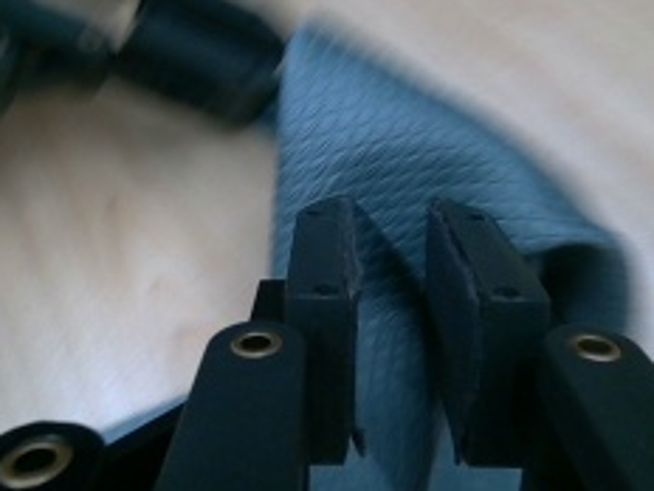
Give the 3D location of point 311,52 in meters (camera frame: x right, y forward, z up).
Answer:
(-0.004, 0.155, 0.049)

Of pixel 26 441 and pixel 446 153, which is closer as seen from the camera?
pixel 26 441

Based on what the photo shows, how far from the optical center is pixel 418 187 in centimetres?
12.6

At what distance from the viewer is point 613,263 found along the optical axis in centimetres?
12.4

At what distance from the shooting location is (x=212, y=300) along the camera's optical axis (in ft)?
0.508

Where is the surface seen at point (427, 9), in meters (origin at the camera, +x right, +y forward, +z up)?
(0.032, 0.192, 0.075)

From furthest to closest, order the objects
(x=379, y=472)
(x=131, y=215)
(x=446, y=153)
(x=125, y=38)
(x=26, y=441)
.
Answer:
(x=131, y=215) > (x=125, y=38) > (x=446, y=153) > (x=379, y=472) > (x=26, y=441)

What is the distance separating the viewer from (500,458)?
7.8 cm

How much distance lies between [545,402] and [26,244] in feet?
0.492

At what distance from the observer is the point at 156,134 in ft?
0.603

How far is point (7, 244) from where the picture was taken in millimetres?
173

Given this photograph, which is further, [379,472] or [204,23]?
[204,23]

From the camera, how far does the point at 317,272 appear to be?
80mm

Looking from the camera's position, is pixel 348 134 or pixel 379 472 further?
pixel 348 134

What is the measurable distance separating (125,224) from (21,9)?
0.059 meters

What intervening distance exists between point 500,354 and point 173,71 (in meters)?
0.115

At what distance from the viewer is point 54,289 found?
16.3cm

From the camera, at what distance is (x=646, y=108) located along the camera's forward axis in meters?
0.162

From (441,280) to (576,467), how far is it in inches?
1.42

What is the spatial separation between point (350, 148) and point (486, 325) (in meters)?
0.069

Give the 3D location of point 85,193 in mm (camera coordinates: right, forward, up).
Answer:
(-69, 177, 15)

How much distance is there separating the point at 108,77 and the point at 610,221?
0.423 ft

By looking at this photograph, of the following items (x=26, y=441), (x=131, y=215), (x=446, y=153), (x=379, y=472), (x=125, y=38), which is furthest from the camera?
(x=131, y=215)
